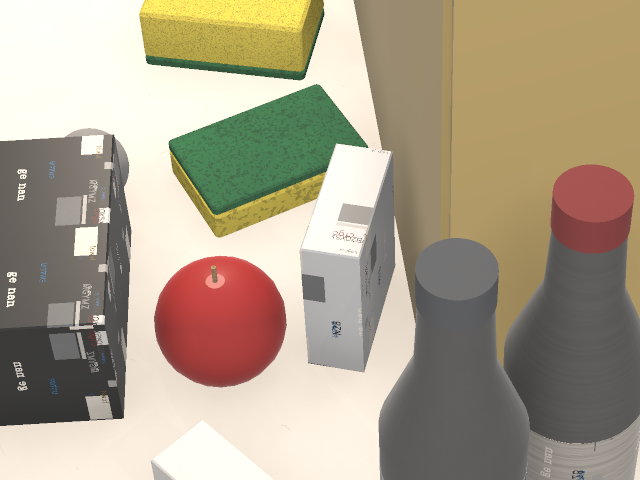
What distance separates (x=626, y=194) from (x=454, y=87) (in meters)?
0.081

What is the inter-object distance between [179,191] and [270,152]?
0.191 ft

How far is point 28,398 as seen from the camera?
0.873 meters

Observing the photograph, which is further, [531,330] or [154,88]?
[154,88]

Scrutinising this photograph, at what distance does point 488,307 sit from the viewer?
2.096 feet

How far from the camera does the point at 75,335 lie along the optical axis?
2.754 feet

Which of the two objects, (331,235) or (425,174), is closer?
(425,174)

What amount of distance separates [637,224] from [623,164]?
0.039 meters

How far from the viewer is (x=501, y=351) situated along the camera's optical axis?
815 mm

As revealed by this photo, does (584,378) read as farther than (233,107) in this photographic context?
No

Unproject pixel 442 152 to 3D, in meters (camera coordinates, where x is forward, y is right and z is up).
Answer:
(0.721, 0.050, 0.035)

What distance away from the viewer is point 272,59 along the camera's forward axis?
104.4 cm

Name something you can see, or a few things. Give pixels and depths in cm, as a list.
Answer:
- box (348, 257): 84.0 cm
- bottle (581, 337): 69.4 cm

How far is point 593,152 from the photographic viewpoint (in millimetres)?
726

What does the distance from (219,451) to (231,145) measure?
216 mm

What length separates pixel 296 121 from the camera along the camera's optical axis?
39.10 inches

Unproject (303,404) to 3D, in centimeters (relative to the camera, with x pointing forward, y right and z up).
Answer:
(89.0, -0.8, -8.2)

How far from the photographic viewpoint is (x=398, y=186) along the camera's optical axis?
3.060 feet
